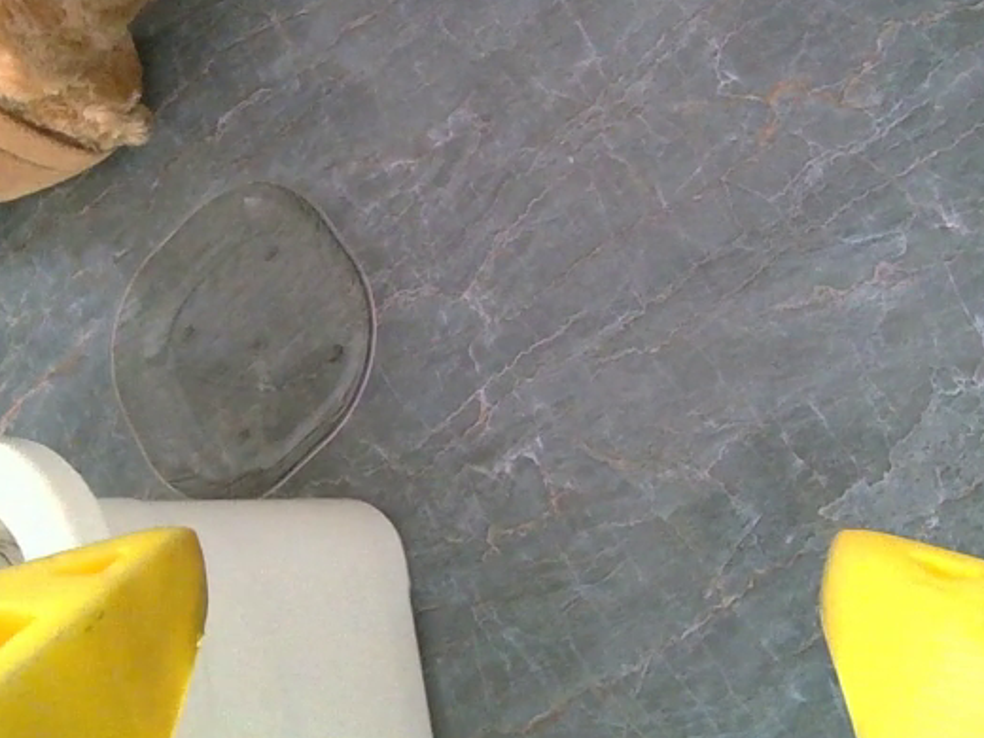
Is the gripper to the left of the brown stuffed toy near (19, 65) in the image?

No

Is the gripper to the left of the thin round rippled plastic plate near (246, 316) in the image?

No

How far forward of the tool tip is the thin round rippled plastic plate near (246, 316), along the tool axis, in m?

The thin round rippled plastic plate near (246, 316): 0.257 m.

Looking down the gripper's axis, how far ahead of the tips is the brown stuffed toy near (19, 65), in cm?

About 28.3 cm.

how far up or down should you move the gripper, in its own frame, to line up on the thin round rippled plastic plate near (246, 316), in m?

For the arm to point straight at the thin round rippled plastic plate near (246, 316), its up/down shift in gripper coordinates is 0.102 m down.

